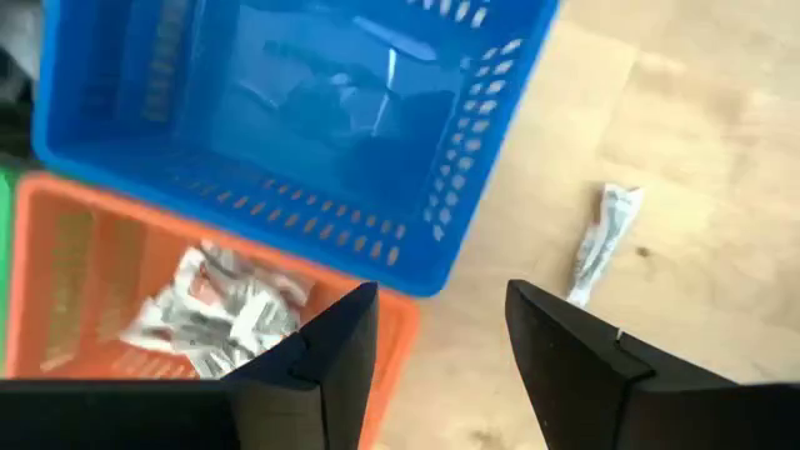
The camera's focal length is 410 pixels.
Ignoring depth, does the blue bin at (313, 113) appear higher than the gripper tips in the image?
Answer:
Yes
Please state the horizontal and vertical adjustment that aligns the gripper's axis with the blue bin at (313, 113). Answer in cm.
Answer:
Left 5.0 cm, up 3.9 cm
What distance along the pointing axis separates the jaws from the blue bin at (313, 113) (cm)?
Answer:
9.5 cm
